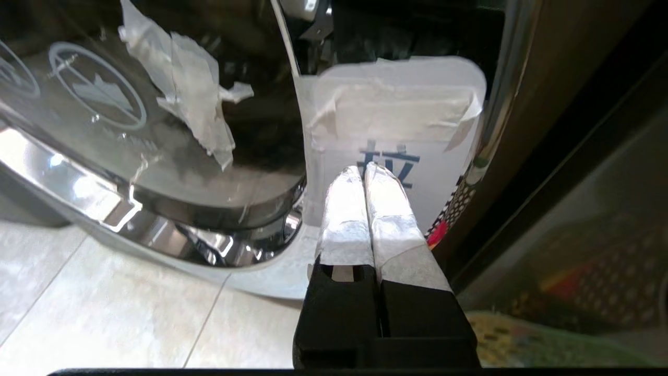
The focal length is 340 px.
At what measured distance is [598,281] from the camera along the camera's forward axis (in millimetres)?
318

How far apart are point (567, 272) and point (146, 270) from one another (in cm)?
73.0

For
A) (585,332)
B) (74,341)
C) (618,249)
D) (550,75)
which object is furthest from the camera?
(74,341)

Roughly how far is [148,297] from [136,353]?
0.339 feet

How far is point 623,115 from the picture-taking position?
0.217 metres

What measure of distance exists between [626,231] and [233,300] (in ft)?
2.061

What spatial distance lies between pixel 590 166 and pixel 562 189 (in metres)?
0.032

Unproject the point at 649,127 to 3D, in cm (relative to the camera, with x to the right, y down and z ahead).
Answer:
(19.0, -3.6, 20.2)

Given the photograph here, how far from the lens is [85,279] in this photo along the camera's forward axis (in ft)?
2.253

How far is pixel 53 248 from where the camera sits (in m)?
0.724

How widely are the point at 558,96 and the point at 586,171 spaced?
67mm

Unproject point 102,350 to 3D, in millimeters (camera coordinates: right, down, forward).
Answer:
(-427, 300, 616)

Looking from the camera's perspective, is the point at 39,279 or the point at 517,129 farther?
the point at 39,279

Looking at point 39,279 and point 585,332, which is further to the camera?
point 39,279

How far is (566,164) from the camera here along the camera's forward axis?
0.267 m

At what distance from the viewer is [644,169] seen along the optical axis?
218 millimetres

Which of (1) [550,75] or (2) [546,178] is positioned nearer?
(1) [550,75]

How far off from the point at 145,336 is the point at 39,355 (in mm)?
179

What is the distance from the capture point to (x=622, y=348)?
1.227 ft

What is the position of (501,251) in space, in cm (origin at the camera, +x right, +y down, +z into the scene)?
(17.9, 6.9, 36.2)

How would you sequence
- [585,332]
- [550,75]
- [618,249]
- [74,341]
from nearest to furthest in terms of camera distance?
[550,75], [618,249], [585,332], [74,341]

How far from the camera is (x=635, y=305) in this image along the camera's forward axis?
320 millimetres

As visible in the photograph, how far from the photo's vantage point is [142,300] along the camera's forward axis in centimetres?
66.9
